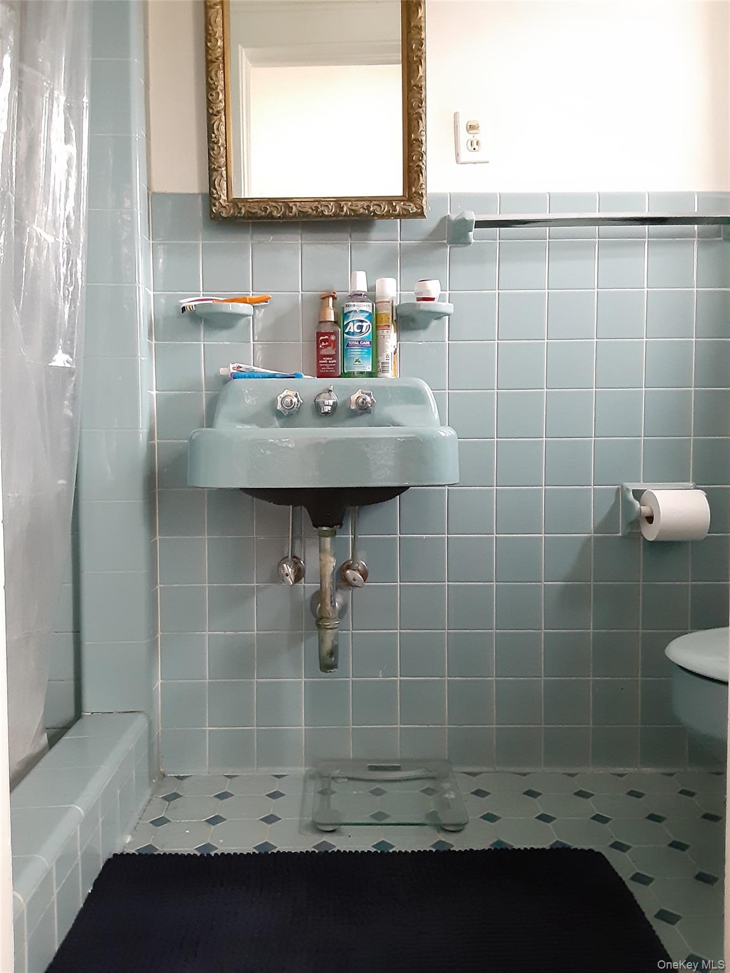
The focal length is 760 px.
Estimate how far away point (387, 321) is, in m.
1.641
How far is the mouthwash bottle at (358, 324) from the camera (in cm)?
164.8
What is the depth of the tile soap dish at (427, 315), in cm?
165.2
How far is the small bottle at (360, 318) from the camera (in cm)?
164.8
